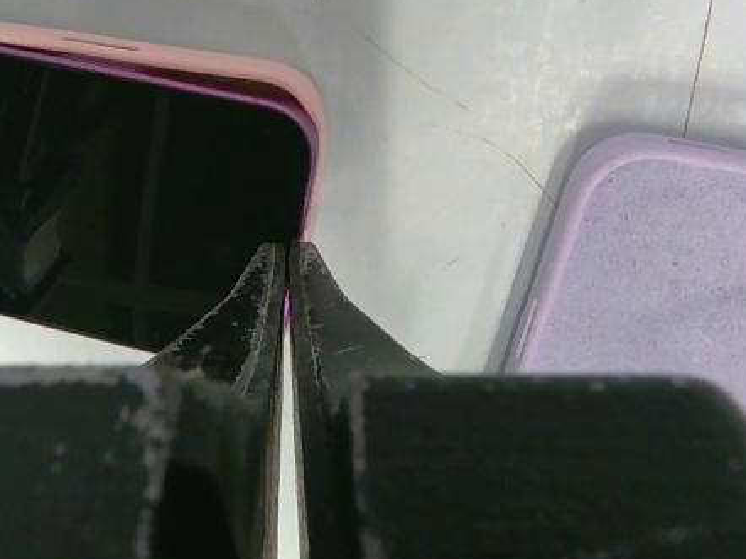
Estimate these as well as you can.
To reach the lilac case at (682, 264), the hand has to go right.
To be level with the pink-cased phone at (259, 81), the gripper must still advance 0.03 meters.
